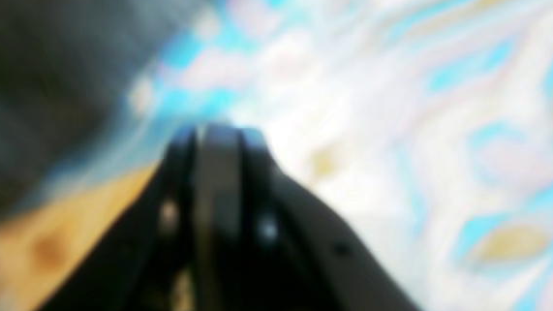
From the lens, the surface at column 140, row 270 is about 2.9 in away.
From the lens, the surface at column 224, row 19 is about 4.5 in away.
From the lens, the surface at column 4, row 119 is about 4.4 in away.
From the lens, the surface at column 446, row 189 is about 4.6 in away.
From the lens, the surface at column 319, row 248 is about 3.1 in away.
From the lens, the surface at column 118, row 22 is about 4.4 in away.
